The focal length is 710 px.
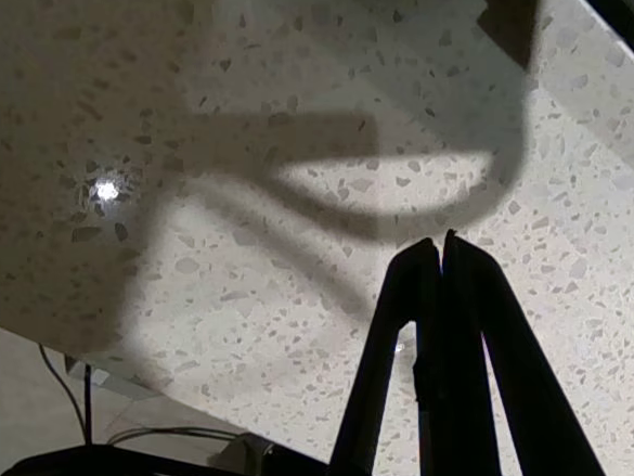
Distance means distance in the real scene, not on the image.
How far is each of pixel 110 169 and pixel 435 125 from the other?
79 mm

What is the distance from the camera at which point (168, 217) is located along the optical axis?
0.606ft

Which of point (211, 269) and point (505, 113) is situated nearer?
point (505, 113)

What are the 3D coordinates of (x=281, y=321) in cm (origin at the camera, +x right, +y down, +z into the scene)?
(-1.0, 2.5, 20.7)

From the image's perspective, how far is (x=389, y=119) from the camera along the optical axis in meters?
0.17

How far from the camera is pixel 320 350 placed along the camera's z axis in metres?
0.21

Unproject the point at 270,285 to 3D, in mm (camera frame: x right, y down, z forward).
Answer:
(-13, 14, 199)

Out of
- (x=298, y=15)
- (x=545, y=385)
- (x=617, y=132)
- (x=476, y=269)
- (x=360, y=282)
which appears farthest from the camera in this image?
(x=360, y=282)

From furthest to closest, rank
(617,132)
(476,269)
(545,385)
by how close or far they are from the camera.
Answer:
(617,132)
(476,269)
(545,385)

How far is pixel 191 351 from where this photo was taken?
21.2 cm

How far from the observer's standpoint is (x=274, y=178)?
7.07 inches

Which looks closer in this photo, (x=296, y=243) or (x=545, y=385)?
(x=545, y=385)

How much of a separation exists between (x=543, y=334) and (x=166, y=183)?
4.86 inches

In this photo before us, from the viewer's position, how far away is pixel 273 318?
20.7 centimetres

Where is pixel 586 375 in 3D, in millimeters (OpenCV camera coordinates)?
(92, 47, 232)

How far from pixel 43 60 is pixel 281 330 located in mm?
94

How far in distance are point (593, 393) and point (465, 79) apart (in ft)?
0.43

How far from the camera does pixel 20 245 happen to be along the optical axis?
187 millimetres

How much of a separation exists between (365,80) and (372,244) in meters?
0.05

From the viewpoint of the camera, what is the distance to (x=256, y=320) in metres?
0.21

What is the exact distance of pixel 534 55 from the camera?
0.542 ft

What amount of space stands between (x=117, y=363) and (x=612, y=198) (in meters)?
0.15

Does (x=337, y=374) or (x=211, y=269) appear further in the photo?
(x=337, y=374)
